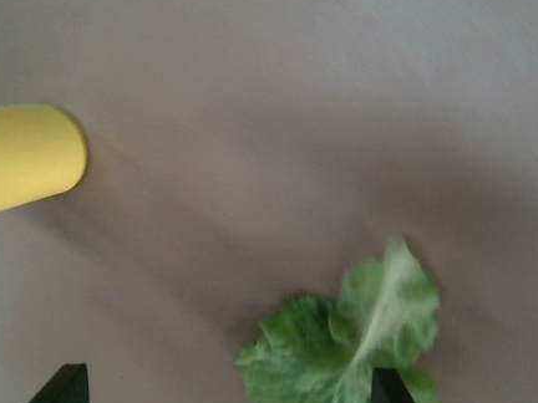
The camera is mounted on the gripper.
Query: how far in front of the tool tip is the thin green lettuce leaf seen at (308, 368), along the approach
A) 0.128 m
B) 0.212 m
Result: A) 0.128 m
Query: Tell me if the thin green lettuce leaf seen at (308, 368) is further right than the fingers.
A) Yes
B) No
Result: A) Yes
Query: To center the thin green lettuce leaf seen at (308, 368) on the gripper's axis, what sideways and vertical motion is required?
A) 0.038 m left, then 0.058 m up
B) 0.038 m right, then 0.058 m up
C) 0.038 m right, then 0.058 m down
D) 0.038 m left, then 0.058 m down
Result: C) 0.038 m right, then 0.058 m down
